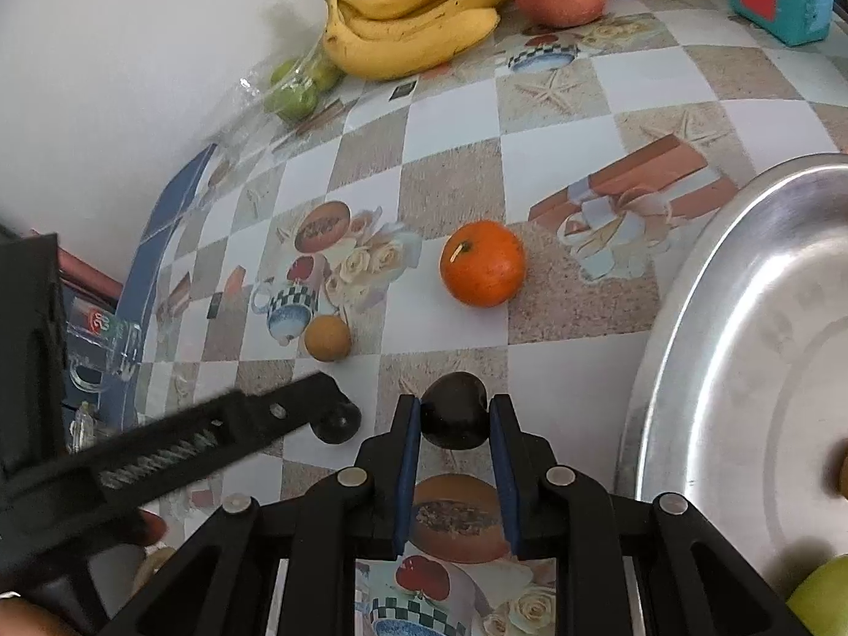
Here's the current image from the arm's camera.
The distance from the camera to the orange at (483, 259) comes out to 15 centimeters.
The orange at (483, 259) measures 4 centimeters across.
